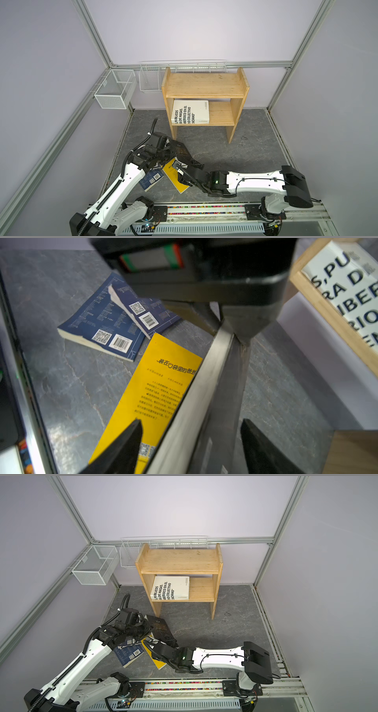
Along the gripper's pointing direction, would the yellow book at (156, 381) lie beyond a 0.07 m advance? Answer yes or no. Yes
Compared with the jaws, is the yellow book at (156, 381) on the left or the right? left
